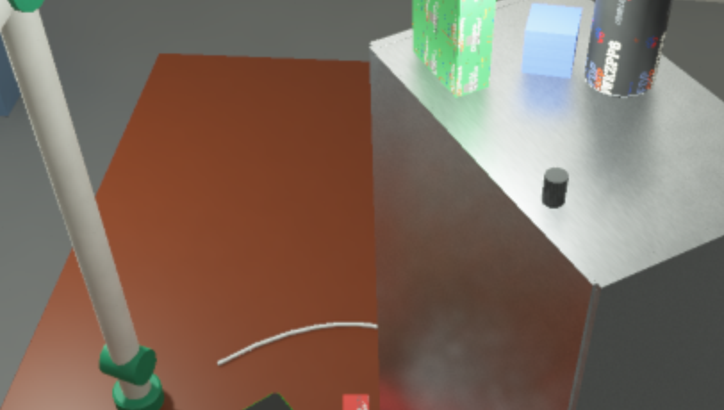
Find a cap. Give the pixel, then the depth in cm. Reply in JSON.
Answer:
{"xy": [555, 188], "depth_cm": 83.7}

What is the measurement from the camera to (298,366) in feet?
5.314

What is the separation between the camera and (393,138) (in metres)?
1.060

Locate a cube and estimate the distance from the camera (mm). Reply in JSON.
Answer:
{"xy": [551, 40], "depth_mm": 965}

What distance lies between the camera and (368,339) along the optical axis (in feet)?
5.437

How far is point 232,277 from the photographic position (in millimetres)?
1772

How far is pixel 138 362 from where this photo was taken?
1.473 metres

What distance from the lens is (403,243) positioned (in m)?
1.135

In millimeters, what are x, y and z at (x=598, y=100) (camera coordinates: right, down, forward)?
(220, -96, 960)

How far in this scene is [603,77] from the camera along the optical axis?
951 millimetres

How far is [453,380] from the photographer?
1.136 meters
